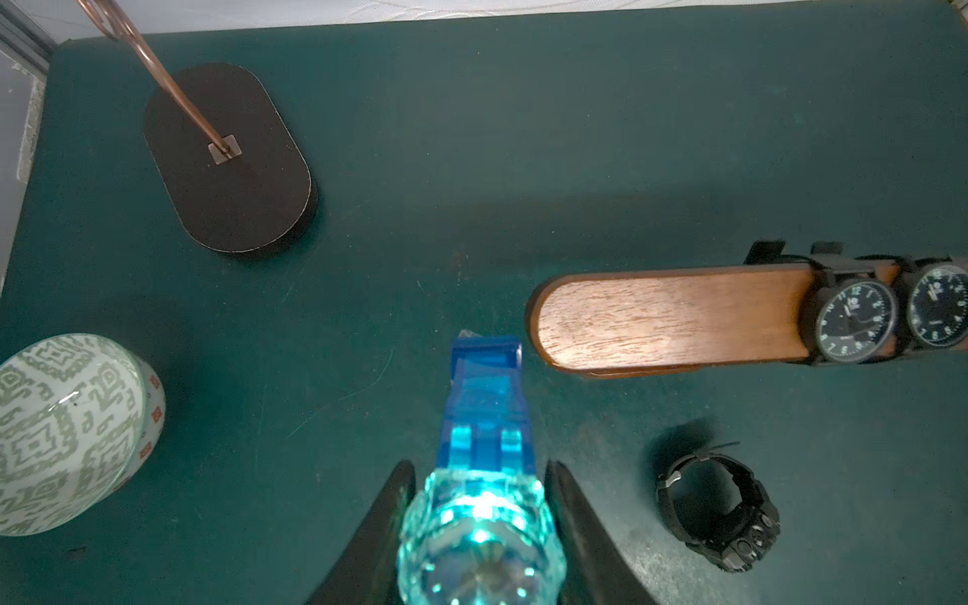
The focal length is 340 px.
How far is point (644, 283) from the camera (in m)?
0.162
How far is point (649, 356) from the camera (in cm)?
16.3
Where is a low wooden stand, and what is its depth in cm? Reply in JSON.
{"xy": [680, 320], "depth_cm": 16.3}
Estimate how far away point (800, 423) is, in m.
0.297
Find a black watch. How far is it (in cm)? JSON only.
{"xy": [741, 540], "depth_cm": 23.0}
